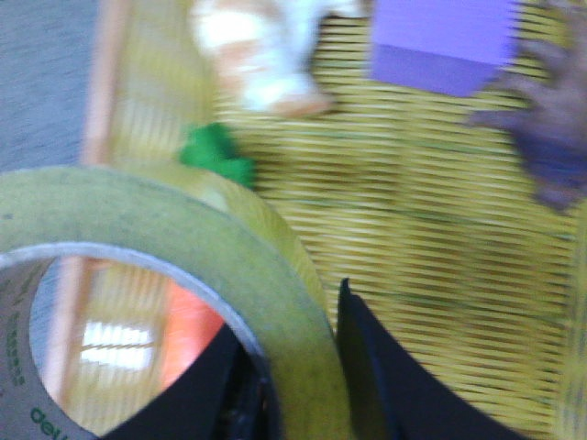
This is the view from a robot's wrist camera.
- sensor-to-surface at (507, 69) distance: 10.0 inches
- the surface at (177, 30) camera distance: 9.7 inches
- closer to viewer the surface at (82, 209) vs the surface at (456, 364): the surface at (82, 209)
- the surface at (501, 137) range from camera: 10.5 inches
